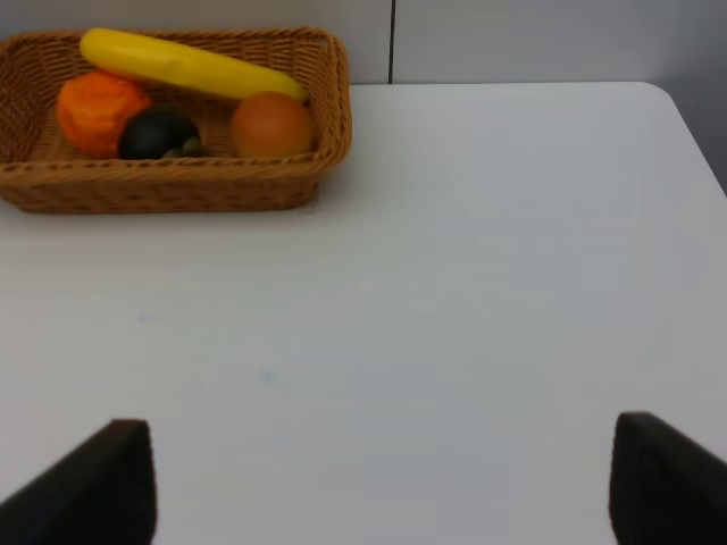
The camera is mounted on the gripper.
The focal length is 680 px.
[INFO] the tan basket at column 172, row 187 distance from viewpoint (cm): 49.9
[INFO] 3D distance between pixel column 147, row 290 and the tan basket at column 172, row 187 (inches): 3.0
